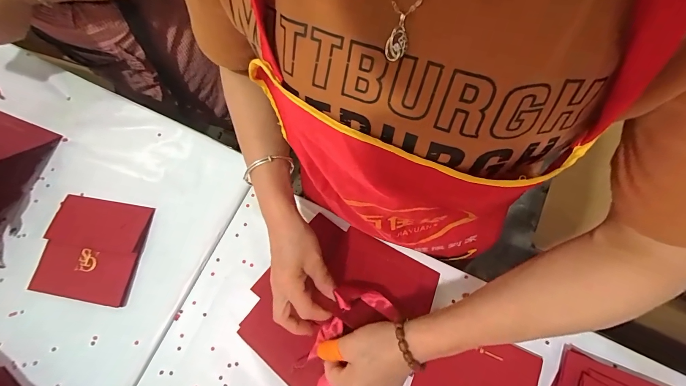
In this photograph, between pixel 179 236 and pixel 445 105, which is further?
pixel 179 236

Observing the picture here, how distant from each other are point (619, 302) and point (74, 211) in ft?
2.113

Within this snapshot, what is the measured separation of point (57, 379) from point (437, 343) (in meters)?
0.485

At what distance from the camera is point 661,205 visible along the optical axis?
183 mm

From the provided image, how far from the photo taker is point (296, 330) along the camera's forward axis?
0.345m

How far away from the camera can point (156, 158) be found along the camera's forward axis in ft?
1.590

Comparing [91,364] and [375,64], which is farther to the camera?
[91,364]

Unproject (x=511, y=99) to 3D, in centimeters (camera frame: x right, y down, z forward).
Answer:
(7.8, -4.3, 14.6)

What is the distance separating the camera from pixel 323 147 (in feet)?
0.764

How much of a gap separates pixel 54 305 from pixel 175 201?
209 mm

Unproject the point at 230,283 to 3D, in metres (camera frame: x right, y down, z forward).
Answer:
(-0.158, 0.128, 0.442)

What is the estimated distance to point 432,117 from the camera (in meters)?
0.165

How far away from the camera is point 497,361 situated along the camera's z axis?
1.283 feet

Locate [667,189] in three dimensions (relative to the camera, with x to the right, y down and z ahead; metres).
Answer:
(0.184, -0.002, 0.178)

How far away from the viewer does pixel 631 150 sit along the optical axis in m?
0.193

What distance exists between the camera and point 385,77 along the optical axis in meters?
0.167

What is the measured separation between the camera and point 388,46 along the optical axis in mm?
158

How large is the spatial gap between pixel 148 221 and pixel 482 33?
477 millimetres

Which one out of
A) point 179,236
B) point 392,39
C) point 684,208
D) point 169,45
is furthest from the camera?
point 169,45

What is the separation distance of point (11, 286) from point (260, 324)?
36.8cm

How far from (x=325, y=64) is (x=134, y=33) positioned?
21.68 inches

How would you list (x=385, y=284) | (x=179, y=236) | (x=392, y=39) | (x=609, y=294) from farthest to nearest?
(x=179, y=236), (x=385, y=284), (x=609, y=294), (x=392, y=39)

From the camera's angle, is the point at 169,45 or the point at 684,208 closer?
the point at 684,208
